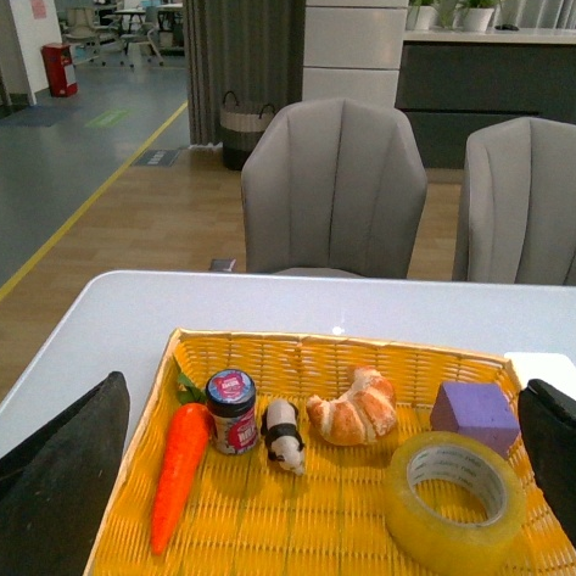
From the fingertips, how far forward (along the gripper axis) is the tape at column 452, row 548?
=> 144mm
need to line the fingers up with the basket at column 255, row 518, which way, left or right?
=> Left
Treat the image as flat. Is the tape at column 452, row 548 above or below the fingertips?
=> Below
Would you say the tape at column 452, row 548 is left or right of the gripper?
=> Right
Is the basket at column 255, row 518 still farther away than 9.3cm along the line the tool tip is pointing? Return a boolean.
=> True
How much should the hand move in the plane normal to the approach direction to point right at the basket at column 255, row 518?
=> 26mm to the left / 324mm down
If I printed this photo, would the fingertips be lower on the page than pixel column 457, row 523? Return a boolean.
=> False
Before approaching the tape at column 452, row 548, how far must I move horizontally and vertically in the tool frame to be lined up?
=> 128mm to the right / 288mm down
